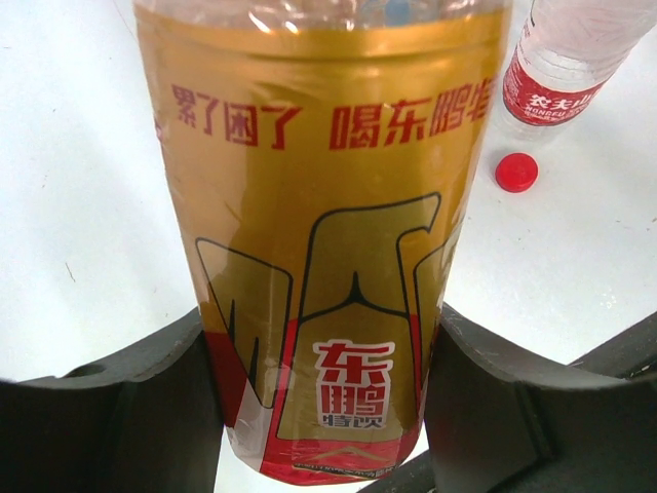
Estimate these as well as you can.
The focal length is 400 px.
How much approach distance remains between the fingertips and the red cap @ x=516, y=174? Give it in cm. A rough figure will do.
About 17cm.
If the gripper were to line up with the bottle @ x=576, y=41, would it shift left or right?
Right.
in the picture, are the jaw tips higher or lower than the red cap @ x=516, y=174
Lower.
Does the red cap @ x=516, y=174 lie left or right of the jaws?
Right.
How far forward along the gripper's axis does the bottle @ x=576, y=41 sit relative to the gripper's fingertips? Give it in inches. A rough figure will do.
About 6in.
